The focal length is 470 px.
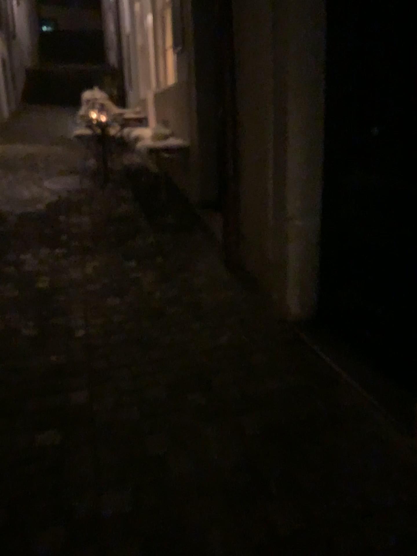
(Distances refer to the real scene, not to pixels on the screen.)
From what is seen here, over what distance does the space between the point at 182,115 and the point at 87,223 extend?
1.47 metres

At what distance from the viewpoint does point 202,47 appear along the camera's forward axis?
2.95 metres

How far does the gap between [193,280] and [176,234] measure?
892 mm

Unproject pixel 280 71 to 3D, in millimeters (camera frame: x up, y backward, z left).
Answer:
(946, -2201, -343)

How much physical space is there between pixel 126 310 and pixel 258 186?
106cm

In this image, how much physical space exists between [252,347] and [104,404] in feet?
2.50

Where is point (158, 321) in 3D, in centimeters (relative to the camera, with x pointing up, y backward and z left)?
(-27, -256, 27)

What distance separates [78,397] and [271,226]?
127 centimetres

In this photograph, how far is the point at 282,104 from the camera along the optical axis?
2.23 meters

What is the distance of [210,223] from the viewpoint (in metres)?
3.92

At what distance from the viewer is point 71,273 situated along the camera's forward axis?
3146 mm

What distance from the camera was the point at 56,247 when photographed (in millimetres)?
3629

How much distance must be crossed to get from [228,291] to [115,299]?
688mm

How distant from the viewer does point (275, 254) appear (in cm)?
250

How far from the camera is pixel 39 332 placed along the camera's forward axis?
2.45 metres

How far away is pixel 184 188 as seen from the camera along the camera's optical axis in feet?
15.8

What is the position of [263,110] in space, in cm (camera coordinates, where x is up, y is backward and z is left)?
(89, -259, -31)

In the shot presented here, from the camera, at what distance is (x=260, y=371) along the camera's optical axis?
2.11 meters
